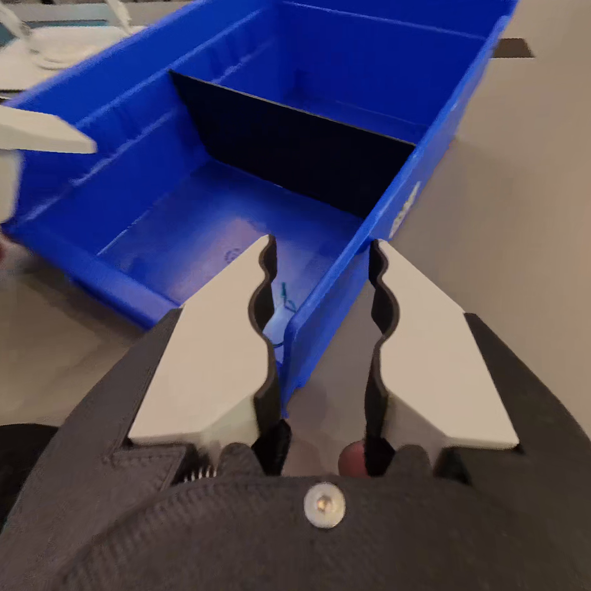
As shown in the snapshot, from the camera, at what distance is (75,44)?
443 mm

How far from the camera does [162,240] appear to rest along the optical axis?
0.866 feet

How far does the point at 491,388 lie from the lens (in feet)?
0.230

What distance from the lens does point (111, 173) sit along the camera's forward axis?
0.246m

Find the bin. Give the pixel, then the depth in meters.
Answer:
(355, 39), 0.272 meters

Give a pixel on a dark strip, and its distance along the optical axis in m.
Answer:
(514, 48), 0.351 m

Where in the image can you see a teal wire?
(286, 302)

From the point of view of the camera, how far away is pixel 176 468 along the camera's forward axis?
0.202 feet

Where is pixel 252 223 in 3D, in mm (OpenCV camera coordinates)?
(-32, -57, 260)

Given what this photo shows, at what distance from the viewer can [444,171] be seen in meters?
0.267

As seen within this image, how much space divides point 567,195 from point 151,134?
0.322 metres

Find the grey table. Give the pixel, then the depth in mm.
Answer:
[573, 221], 226 mm

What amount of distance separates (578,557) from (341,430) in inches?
5.56

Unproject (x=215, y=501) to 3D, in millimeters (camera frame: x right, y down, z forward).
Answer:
(-11, 30, 53)

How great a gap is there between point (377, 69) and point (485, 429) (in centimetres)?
31.7

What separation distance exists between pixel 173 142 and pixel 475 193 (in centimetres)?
24.4

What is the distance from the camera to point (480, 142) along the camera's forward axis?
280mm

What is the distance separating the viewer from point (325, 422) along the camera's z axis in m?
0.186
